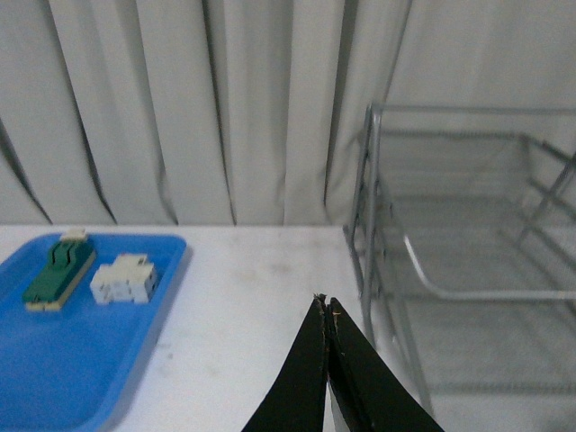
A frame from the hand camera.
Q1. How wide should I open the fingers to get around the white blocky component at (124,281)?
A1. 8 centimeters

